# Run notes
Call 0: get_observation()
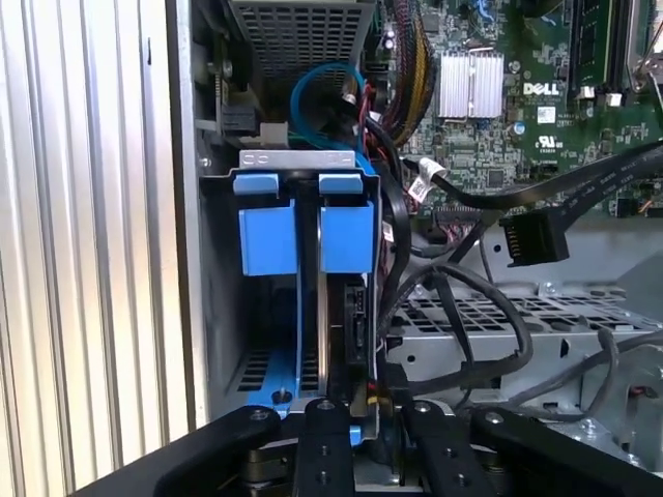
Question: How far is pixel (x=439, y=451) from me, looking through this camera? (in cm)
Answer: It's roughly 8.9 cm from the lens.

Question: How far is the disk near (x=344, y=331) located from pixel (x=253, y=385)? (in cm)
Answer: Estimated: 7.4 cm.

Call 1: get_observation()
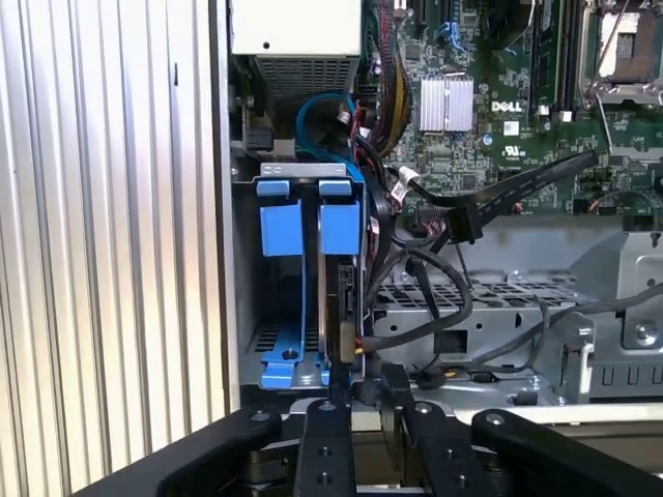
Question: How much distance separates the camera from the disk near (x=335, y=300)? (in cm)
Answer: Around 22.6 cm.

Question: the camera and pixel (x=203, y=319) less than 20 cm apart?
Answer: No.

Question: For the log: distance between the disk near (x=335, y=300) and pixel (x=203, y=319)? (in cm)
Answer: 19.5 cm or so.

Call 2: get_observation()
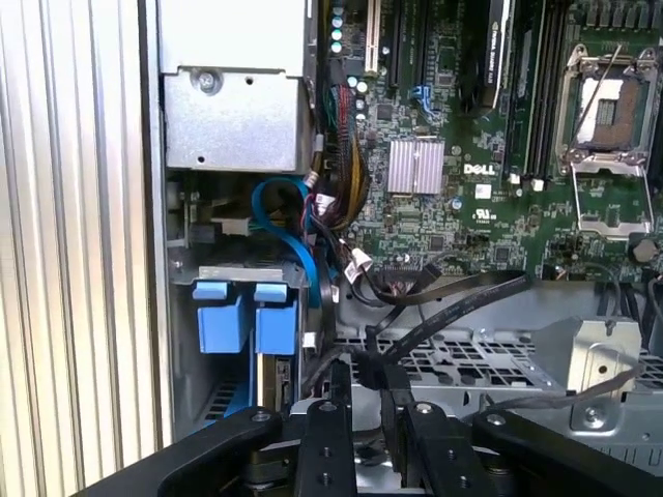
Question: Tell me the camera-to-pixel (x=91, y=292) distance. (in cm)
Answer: Depth: 37.3 cm.

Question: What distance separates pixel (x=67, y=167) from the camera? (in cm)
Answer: 35.4 cm or so.

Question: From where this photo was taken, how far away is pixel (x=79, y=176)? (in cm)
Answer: Its depth is about 35.6 cm.

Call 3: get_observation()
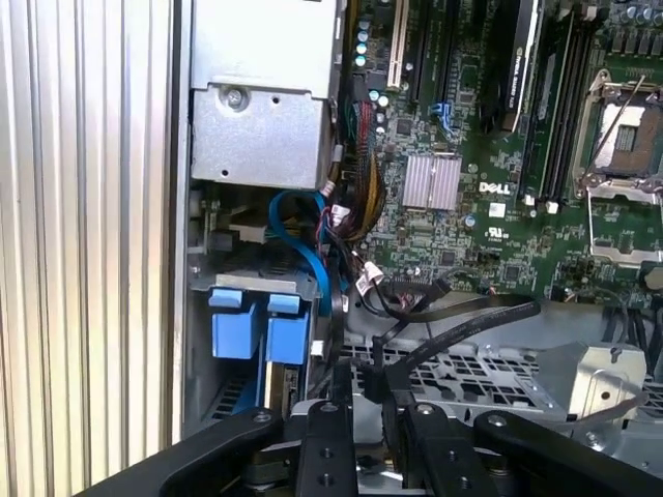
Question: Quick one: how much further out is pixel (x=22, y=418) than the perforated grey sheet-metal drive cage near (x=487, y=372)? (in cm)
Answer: About 6.2 cm.

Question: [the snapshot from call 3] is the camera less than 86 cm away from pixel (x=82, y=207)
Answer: Yes.

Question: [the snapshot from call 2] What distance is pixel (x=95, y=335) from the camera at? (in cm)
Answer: Somewhere near 38.0 cm.

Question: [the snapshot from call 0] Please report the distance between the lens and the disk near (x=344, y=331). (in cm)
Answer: Its depth is about 17.0 cm.

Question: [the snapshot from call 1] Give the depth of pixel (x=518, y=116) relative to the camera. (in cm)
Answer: Its depth is about 34.6 cm.

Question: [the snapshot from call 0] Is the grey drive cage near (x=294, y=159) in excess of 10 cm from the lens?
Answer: Yes.

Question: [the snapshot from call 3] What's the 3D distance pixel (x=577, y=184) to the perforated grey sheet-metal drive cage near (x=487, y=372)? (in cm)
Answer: Around 17.4 cm.

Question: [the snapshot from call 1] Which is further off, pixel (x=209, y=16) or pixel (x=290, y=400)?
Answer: Pixel (x=290, y=400), by depth.

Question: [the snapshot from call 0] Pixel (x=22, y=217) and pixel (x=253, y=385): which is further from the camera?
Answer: Pixel (x=22, y=217) is farther.

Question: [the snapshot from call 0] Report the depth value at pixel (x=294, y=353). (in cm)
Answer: 25.6 cm, roughly.

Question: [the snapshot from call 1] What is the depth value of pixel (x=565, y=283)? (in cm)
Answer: About 36.5 cm.

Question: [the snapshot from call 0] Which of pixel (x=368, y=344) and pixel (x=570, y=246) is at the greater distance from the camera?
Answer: Pixel (x=570, y=246) is further.

